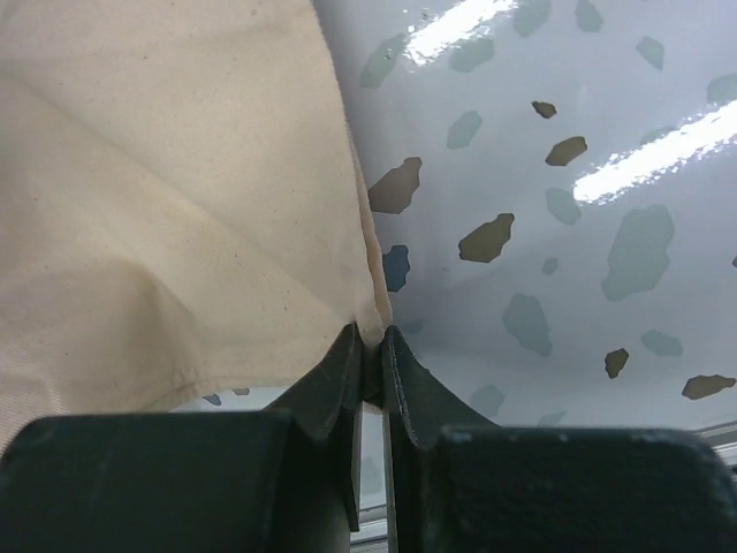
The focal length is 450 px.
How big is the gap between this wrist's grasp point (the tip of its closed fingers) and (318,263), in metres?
0.031

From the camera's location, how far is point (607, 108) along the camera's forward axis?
112 mm

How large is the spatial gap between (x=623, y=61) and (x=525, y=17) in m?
0.026

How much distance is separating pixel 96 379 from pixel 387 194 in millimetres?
127

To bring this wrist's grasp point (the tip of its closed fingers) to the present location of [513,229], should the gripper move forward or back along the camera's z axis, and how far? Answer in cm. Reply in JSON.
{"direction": "back", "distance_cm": 2.0}

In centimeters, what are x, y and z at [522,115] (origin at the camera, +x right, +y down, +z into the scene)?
(3.8, -4.4, 11.8)

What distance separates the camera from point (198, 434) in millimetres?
33

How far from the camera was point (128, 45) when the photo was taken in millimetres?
127

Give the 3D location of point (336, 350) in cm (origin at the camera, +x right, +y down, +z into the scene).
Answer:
(-1.1, 1.7, 11.8)

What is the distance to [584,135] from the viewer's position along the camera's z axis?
0.379 ft

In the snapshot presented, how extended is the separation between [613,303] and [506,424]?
0.367ft

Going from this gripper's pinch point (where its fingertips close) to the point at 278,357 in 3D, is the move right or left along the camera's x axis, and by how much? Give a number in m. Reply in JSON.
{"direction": "left", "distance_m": 0.033}

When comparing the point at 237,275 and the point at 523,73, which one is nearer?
the point at 523,73

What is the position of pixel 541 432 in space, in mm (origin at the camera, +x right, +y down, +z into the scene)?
(12, 11, 33)

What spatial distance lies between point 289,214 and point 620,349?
0.106 meters

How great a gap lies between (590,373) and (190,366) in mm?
137

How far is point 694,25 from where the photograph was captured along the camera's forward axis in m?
0.101

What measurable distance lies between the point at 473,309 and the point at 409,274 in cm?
2.3

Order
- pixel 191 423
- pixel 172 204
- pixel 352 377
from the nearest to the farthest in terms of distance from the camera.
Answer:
pixel 191 423 → pixel 352 377 → pixel 172 204

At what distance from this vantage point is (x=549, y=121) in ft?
0.383

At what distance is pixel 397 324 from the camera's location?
152 mm

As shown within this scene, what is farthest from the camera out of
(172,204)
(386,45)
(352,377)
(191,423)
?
(172,204)

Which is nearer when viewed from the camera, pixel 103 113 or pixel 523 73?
pixel 523 73

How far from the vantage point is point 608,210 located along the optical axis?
4.74 inches

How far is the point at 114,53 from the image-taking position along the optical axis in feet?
0.423

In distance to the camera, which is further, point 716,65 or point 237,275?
point 237,275

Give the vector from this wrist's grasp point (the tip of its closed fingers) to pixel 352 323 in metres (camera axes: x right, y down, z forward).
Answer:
(-0.007, -0.005, -0.003)
